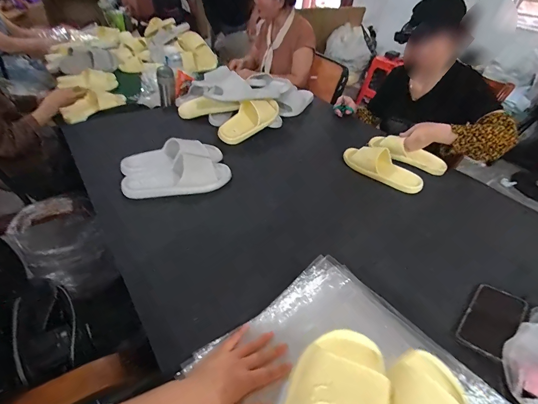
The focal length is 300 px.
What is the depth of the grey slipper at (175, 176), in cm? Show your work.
Edges: (121, 182), (231, 172)
Physical span across the line of sight ≈ 27.9 cm
Apparent span = √((231 - 121)² + (182 - 172)²) = 110 px
Distance from the camera = focal length · physical span / apparent span = 300 · 27.9 / 110 = 76.1 cm
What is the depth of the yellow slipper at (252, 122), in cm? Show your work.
Edges: (218, 135), (276, 101)
Physical span across the line of sight ≈ 22.4 cm
Apparent span = √((276 - 218)² + (135 - 101)²) = 67 px
Distance from the camera = focal length · physical span / apparent span = 300 · 22.4 / 67 = 100.3 cm
